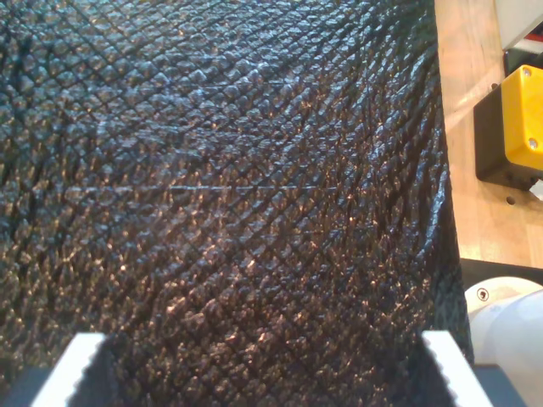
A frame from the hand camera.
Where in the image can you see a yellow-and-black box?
(513, 127)
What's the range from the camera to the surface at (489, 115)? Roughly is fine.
Around 39 cm.
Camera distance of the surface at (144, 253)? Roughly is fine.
23 cm from the camera.
